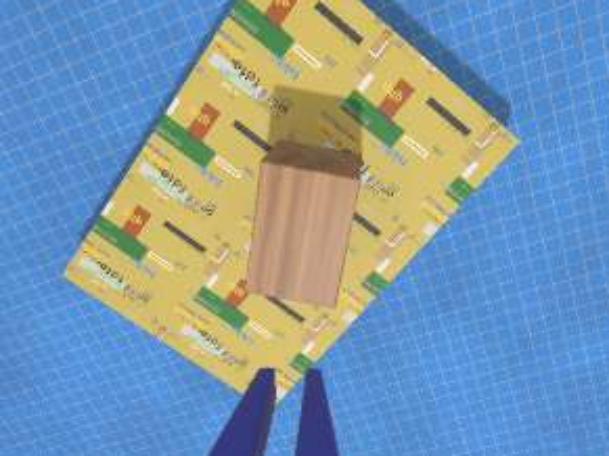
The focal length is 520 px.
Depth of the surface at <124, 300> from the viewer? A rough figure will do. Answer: 29 centimetres
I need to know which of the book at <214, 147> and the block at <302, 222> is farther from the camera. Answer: the book
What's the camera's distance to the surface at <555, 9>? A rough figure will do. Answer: 24 centimetres
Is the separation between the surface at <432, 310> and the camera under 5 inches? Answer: no
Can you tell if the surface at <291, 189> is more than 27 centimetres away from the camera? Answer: no
